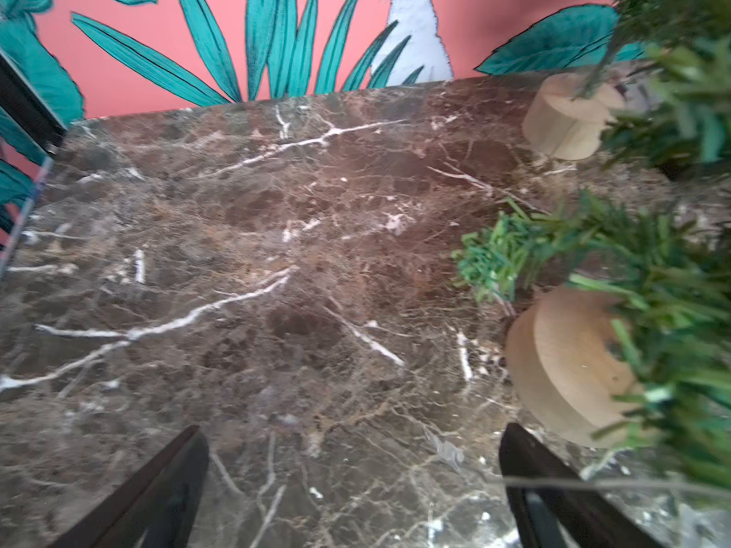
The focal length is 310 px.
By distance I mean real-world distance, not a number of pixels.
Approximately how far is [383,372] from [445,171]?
240 mm

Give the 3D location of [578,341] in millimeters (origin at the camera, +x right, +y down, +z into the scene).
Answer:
(151, 44, 227)

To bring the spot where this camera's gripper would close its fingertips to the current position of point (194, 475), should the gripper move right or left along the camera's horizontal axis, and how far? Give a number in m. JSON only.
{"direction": "left", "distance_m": 0.045}

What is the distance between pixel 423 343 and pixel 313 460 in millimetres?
122

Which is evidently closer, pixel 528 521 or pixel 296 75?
pixel 528 521

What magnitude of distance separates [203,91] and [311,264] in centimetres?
32.6

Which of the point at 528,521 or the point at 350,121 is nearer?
the point at 528,521

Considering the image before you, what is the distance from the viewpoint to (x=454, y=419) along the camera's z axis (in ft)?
0.801

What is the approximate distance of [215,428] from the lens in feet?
0.764

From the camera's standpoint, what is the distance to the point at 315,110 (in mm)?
425

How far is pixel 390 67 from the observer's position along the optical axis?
0.469 m

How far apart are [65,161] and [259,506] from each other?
1.446 feet

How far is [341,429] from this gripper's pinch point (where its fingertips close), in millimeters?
154

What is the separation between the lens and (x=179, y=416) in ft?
0.773

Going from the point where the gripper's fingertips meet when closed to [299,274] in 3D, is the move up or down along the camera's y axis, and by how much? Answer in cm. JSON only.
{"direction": "up", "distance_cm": 4.8}

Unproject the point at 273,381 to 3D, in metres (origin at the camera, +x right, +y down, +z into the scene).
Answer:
(-0.076, 0.082, 0.251)

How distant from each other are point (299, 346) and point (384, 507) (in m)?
0.126

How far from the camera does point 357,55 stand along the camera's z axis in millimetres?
444

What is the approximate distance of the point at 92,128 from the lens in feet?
1.296

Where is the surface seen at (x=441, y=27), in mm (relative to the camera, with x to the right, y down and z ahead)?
(109, -335, 442)

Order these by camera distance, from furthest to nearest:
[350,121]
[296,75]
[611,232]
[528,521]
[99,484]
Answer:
[296,75] → [350,121] → [99,484] → [611,232] → [528,521]

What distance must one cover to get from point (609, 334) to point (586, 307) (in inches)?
0.87

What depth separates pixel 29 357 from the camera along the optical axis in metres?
0.251

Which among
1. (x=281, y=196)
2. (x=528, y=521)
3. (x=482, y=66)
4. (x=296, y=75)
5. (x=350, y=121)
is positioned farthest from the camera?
(x=482, y=66)

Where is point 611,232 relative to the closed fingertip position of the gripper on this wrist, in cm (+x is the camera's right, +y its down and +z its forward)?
(11.4, -6.6, 4.6)

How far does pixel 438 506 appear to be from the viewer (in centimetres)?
21.7

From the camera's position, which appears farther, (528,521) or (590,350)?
(590,350)
